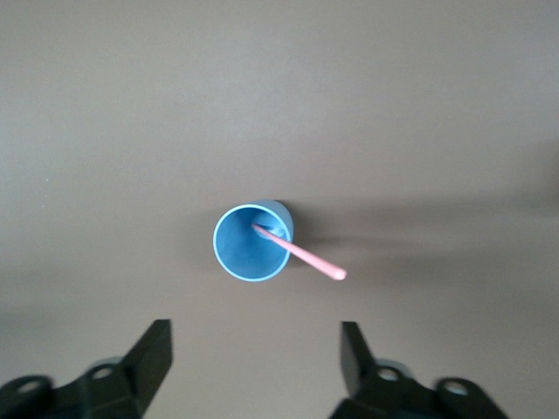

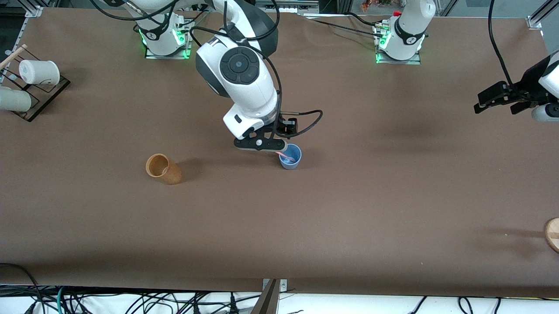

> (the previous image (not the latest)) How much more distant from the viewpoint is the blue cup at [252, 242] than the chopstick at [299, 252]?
159 millimetres
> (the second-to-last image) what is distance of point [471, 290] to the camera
415 millimetres
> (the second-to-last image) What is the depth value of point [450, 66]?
374 millimetres
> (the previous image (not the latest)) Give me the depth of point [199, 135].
428 millimetres
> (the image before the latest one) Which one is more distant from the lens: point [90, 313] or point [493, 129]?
point [90, 313]
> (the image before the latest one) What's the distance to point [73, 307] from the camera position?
503 millimetres
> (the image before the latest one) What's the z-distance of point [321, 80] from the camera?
396 millimetres
